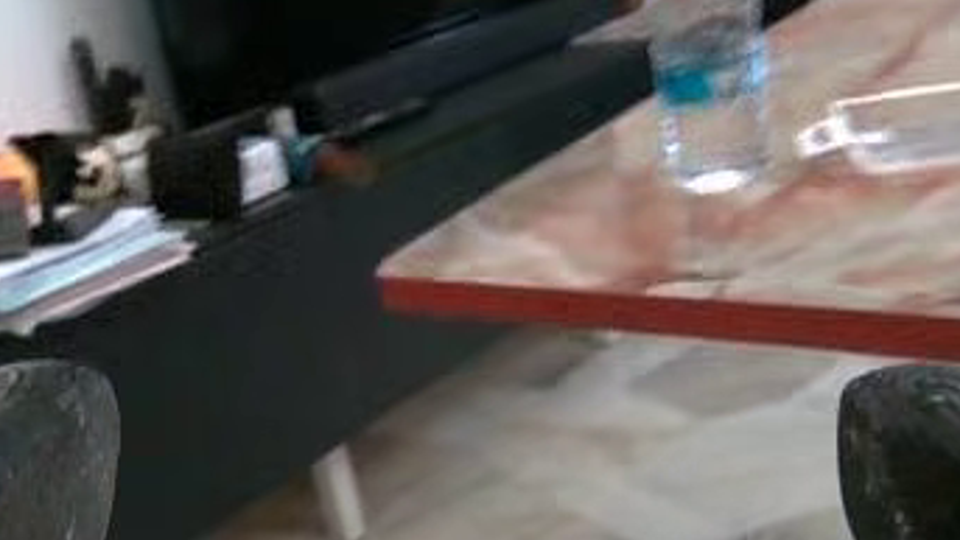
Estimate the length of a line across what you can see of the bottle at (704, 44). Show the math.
Physical span ≈ 4.9 cm
Endpoints: (650, 50), (761, 38)
Apparent span = √((761 − 650)² + (50 − 38)²) = 112 px
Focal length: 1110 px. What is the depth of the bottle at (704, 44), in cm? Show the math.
Depth = focal length × physical span / apparent span = 1110 × 4.9 / 112 = 48.6 cm
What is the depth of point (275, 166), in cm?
124.7
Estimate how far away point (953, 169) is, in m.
0.468
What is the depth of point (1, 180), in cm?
105.6
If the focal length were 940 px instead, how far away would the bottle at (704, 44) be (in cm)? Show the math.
Depth = focal length × physical span / apparent span = 940 × 4.9 / 112 = 41.1 cm
